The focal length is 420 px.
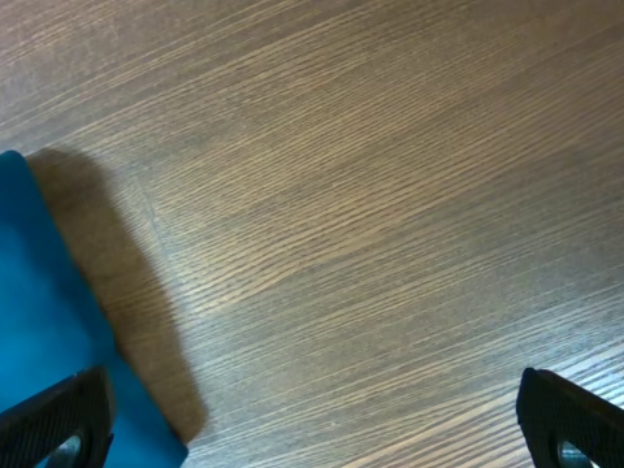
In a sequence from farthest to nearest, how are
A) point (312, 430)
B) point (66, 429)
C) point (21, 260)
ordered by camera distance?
point (312, 430)
point (21, 260)
point (66, 429)

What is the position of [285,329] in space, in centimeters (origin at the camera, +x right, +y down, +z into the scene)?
(-1.6, 6.0, 26.4)

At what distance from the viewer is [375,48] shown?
0.26 meters

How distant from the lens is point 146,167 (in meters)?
0.27

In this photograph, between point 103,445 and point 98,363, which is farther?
point 98,363

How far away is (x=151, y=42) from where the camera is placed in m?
0.27

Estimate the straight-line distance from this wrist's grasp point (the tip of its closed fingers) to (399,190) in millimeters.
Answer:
182

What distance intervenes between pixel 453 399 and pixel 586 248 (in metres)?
0.12

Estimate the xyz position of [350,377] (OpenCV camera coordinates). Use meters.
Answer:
(0.024, 0.089, 0.260)

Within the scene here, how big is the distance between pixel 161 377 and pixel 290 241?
120mm

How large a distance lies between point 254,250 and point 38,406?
0.20 meters

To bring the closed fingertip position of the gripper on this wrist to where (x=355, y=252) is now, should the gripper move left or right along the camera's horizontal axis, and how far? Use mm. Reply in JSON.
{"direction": "right", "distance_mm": 24}

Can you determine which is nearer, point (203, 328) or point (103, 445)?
point (103, 445)

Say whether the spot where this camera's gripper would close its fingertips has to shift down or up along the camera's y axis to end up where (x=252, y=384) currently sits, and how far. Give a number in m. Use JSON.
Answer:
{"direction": "down", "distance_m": 0.060}

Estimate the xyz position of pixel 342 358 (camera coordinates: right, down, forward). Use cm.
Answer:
(1.9, 7.7, 26.1)

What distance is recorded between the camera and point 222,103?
26.9 centimetres

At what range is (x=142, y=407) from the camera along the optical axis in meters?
0.26

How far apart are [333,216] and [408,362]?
0.10 metres

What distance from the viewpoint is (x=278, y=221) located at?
26.5 cm

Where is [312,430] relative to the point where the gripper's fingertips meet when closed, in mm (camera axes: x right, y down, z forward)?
(-2, 88, 167)

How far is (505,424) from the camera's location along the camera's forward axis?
25.1cm

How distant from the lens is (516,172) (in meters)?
0.25

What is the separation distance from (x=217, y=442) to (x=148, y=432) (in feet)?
0.14

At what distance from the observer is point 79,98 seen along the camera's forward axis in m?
0.28

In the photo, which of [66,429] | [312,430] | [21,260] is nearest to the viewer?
[66,429]

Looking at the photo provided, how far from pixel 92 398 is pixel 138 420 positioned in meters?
0.19

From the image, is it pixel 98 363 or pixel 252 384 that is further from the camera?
pixel 252 384
